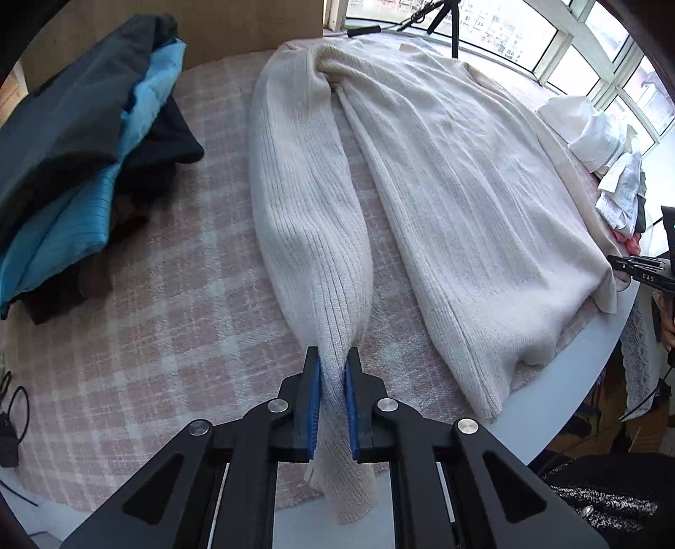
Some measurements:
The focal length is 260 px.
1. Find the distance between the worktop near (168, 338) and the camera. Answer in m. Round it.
0.16
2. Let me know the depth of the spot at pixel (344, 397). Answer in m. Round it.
0.10
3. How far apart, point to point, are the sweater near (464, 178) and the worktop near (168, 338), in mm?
279
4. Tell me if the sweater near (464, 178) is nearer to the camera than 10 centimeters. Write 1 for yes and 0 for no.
0
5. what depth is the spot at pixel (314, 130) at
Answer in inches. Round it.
7
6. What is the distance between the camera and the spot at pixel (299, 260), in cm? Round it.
13
